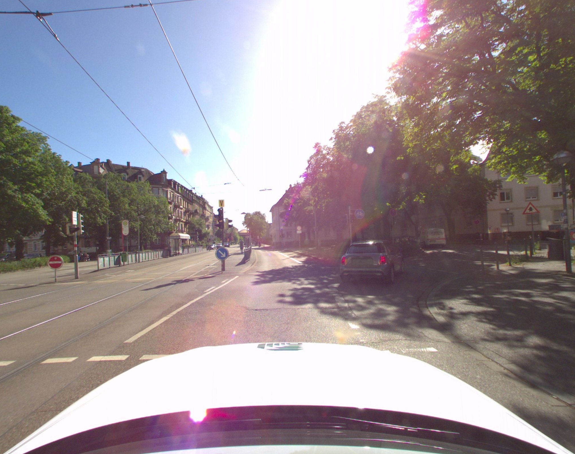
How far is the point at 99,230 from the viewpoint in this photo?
38087 mm

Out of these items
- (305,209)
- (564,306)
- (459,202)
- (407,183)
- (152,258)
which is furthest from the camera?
(305,209)

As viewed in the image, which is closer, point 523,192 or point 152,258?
point 152,258

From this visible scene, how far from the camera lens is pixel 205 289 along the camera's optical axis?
875 centimetres

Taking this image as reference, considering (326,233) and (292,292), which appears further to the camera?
(326,233)

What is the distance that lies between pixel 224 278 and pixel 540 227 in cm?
4175

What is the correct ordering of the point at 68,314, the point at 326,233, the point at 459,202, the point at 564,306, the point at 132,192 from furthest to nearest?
the point at 326,233 > the point at 132,192 > the point at 459,202 > the point at 68,314 > the point at 564,306

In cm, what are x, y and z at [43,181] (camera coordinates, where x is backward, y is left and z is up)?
(-2255, 2060, 379)

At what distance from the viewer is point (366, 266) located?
8785 mm

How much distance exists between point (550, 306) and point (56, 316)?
1022 cm

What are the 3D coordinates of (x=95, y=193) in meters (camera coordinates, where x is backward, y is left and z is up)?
(-30.38, 21.78, 3.68)

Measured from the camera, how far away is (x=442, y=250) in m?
23.8

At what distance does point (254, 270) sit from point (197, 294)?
6.46 metres

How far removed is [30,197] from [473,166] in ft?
153

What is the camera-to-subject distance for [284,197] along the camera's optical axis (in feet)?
238

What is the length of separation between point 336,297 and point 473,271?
711cm

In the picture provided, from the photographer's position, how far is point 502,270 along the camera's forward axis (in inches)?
414

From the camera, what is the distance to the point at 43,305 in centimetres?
712

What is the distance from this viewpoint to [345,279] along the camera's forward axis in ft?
31.1

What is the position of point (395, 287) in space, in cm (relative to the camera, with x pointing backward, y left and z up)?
(-832, -320, -180)

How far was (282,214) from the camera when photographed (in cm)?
6330

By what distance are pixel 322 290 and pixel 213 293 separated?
324 centimetres

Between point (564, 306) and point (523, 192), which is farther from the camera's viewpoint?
point (523, 192)
